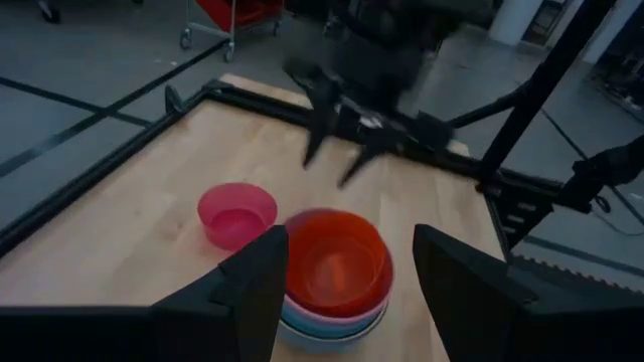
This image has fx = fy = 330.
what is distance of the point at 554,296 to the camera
I'd estimate 0.06 metres.
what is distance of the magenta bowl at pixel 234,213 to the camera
I'd estimate 0.53 metres.
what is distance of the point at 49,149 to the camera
I'd estimate 1.58 metres.
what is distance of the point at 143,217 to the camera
I'd estimate 0.50 metres.
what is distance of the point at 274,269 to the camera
I'd estimate 0.08 metres.
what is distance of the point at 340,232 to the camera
I'd estimate 0.42 metres.
